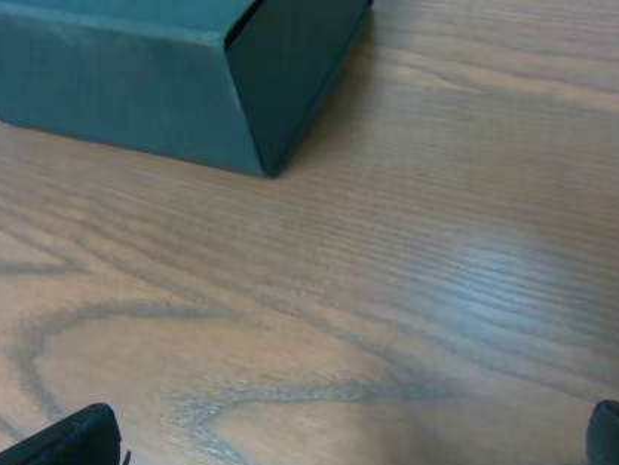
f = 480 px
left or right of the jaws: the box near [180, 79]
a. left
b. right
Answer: a
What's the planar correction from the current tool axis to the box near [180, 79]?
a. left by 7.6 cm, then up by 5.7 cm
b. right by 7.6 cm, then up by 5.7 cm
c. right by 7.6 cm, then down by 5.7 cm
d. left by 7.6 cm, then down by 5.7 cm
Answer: a
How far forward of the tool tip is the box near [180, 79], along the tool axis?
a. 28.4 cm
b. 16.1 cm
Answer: b
